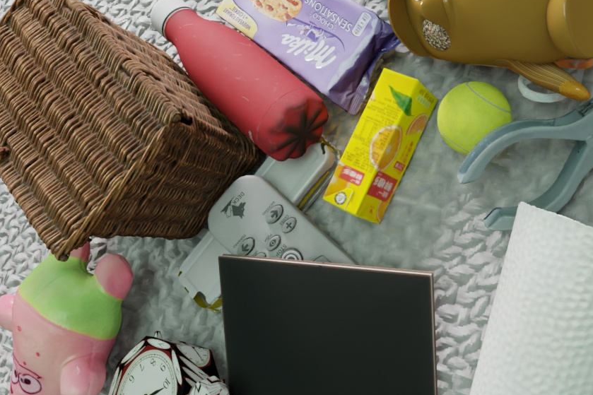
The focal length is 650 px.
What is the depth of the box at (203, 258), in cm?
65.2
